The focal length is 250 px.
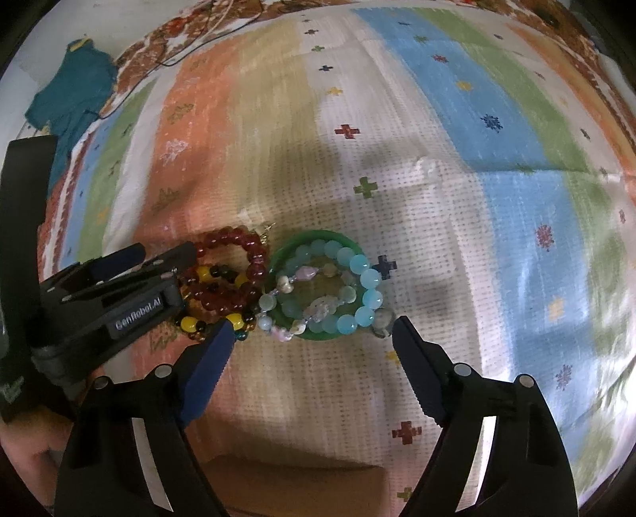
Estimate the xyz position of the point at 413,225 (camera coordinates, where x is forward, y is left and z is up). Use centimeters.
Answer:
(15.2, -6.4, 2.3)

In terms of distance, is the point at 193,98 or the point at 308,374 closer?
the point at 308,374

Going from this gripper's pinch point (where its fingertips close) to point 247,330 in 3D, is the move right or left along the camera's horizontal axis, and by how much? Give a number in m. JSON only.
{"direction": "left", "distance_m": 0.051}

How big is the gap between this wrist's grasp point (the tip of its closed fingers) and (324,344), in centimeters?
2.9

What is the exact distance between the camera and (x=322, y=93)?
0.646 feet

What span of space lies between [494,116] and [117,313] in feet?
1.02

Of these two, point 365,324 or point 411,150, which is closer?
point 365,324

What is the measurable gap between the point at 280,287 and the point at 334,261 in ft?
0.13

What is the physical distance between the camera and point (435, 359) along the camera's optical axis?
78mm

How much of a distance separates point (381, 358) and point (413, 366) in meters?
0.06

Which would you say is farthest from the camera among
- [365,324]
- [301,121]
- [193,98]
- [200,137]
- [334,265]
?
[193,98]

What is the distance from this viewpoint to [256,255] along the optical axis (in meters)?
0.17

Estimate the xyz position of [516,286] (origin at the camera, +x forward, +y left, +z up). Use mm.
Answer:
(129, -139, -19)

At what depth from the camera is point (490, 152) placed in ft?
0.50

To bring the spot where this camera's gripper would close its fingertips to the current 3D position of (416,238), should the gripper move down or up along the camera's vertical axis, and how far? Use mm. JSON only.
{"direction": "up", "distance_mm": 51}

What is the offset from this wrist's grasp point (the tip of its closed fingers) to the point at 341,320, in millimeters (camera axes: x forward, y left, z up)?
(10, -13, 1)

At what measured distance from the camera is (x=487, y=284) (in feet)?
0.44

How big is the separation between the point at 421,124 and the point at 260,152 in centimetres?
14.0

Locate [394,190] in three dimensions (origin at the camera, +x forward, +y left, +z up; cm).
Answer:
(15.8, -5.3, 4.8)

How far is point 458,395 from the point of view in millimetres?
61

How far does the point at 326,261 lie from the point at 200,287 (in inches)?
3.82

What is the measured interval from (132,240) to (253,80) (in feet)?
0.75

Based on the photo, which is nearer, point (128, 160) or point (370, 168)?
point (370, 168)

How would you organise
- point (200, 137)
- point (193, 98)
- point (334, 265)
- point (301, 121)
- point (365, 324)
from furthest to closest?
point (193, 98)
point (200, 137)
point (301, 121)
point (334, 265)
point (365, 324)

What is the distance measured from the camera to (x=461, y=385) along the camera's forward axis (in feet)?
0.21

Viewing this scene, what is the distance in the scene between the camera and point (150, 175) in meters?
0.23

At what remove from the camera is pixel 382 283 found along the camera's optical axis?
15.1cm
